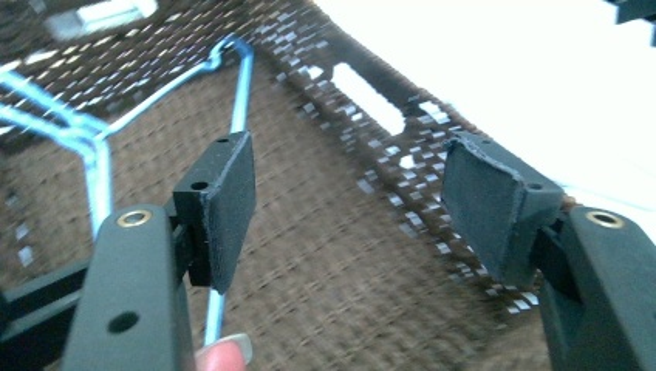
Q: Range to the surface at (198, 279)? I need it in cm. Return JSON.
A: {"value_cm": 8.6}
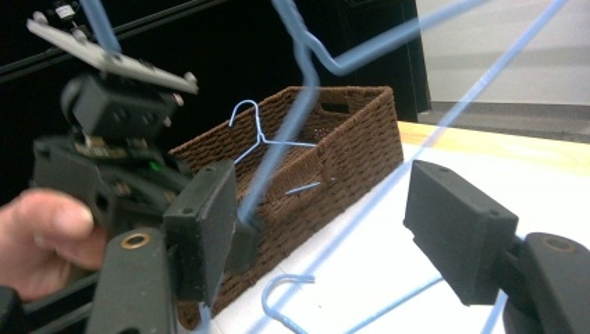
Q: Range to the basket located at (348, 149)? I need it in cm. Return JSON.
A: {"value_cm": 39.3}
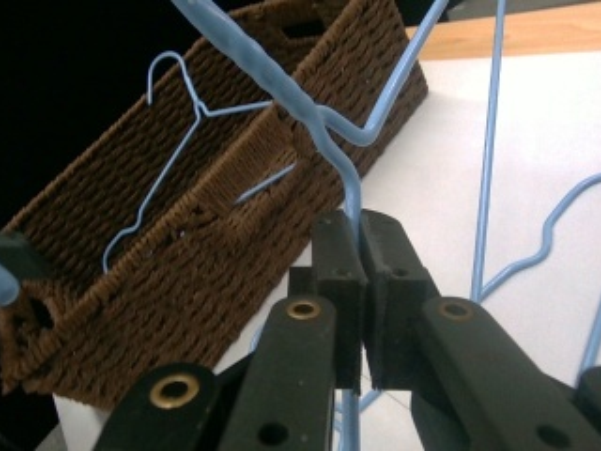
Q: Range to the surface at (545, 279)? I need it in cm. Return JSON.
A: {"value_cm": 22.3}
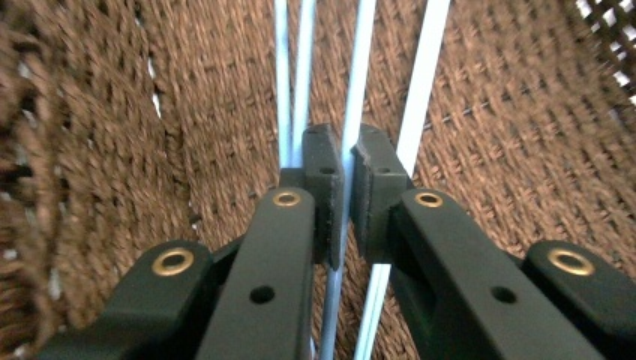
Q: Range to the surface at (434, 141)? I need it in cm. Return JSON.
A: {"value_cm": 17.7}
